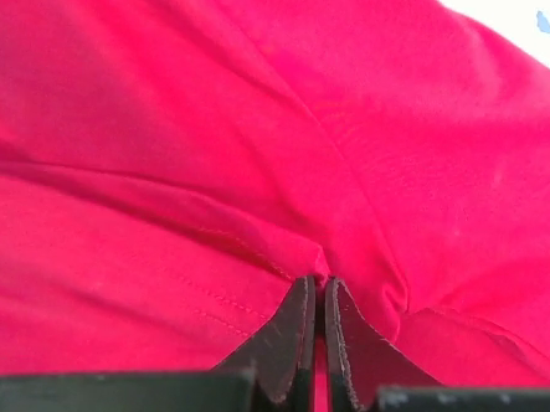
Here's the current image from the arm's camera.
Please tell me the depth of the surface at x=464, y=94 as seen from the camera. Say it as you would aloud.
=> Sixteen centimetres.
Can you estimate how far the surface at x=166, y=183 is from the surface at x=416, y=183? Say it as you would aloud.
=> Nine centimetres.
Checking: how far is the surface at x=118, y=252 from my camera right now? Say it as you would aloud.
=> Nineteen centimetres.
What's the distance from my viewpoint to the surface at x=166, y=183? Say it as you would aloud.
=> Nineteen centimetres.
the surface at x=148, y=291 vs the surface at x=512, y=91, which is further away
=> The surface at x=148, y=291.
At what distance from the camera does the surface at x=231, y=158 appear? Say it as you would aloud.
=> Eighteen centimetres.
